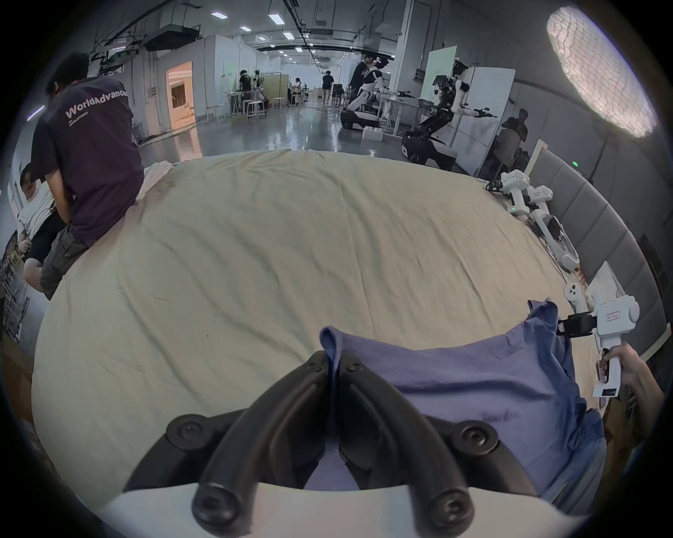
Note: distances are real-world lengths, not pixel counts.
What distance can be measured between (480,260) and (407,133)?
249.3 cm

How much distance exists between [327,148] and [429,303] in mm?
2557

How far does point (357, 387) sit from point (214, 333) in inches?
8.22

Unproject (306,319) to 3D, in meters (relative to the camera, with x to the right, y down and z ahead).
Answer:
(-0.037, 0.061, 0.237)

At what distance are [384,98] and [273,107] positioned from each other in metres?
3.746

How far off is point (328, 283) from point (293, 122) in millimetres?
4412

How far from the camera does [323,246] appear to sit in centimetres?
32.1

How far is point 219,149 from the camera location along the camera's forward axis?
2.260m

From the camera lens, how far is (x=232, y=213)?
359 millimetres

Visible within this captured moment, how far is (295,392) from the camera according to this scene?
0.229ft

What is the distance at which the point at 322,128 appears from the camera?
3007 mm

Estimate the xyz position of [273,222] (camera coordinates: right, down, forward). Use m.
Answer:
(-0.116, -0.087, 0.349)

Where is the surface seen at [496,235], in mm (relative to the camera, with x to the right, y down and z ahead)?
(452, -98, 439)

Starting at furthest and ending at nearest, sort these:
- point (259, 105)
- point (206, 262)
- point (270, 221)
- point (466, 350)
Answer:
1. point (259, 105)
2. point (270, 221)
3. point (206, 262)
4. point (466, 350)

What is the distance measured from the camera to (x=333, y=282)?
0.277m

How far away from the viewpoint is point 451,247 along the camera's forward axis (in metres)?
0.365

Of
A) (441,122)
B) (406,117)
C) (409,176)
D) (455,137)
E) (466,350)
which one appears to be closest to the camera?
(466,350)

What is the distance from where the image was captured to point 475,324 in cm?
25.3

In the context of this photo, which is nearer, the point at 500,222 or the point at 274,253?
the point at 274,253

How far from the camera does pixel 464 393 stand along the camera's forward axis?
175 millimetres

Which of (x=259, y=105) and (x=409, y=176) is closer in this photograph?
(x=409, y=176)

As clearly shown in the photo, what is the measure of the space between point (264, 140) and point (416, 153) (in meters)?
2.187

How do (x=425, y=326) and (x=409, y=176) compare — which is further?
(x=409, y=176)
